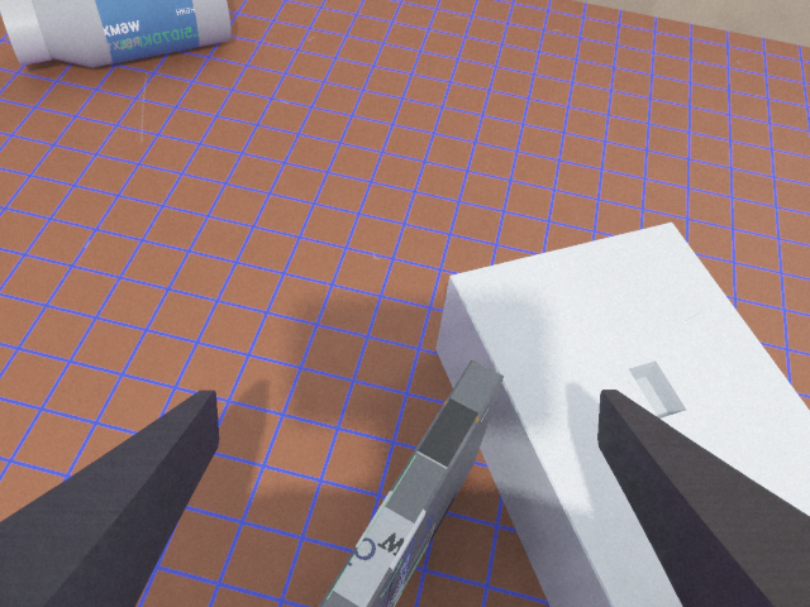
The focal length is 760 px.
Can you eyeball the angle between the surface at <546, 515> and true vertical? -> About 0°
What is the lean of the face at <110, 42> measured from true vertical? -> About 2°
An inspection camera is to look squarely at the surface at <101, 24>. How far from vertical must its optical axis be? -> About 69°
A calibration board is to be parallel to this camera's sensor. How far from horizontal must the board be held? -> About 36°
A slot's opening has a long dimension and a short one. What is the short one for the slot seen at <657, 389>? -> About 0.009 m
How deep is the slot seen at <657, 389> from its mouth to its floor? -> About 0.009 m
